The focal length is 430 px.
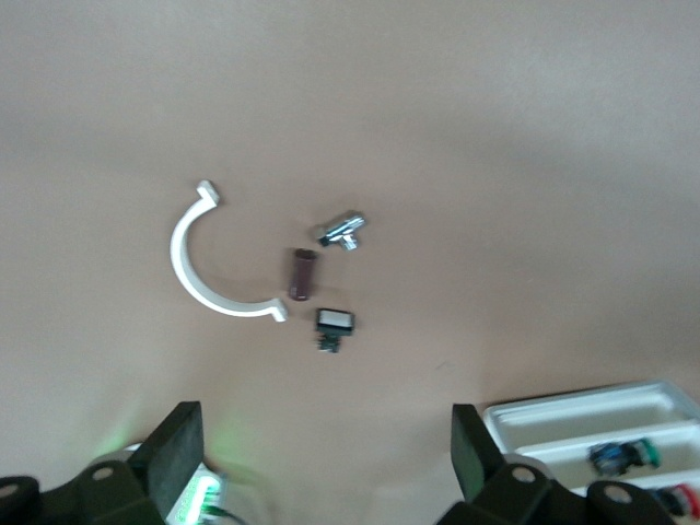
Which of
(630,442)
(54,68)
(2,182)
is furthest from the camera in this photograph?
(630,442)

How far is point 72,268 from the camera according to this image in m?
0.538

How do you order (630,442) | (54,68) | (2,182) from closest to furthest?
(54,68) < (2,182) < (630,442)

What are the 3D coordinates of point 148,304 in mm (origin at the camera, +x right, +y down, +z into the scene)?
(-274, 50, 564)

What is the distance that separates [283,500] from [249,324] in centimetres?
37.6

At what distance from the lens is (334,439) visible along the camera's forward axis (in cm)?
68.5

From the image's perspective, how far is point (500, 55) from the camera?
443 millimetres

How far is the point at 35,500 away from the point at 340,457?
665 mm

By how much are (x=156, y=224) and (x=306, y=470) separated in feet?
1.559

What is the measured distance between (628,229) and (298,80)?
446mm

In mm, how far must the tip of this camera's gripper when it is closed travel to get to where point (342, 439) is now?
565

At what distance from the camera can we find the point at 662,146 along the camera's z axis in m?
0.491

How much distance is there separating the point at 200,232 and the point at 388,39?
12.10 inches

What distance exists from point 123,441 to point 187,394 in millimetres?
155

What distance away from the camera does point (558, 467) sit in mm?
597

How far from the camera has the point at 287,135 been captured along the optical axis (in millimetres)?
473

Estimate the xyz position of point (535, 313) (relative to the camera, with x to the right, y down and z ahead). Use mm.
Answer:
(254, 65, 590)

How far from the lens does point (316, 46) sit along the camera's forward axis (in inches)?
17.11

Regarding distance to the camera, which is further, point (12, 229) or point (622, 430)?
point (622, 430)

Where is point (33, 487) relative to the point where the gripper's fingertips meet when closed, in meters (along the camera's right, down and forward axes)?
(-0.064, -0.011, -0.066)

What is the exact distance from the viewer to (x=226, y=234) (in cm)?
52.3

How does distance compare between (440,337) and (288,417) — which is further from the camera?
(288,417)

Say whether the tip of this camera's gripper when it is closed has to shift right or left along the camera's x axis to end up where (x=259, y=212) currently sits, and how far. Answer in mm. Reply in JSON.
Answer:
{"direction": "left", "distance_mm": 103}

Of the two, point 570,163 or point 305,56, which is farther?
point 570,163

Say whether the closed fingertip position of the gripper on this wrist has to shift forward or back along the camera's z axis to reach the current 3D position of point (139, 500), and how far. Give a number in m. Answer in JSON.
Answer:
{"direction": "back", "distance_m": 0.075}

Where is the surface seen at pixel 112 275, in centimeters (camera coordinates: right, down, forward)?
(-31.1, 1.0, 54.4)

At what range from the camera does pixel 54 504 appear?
0.328 ft
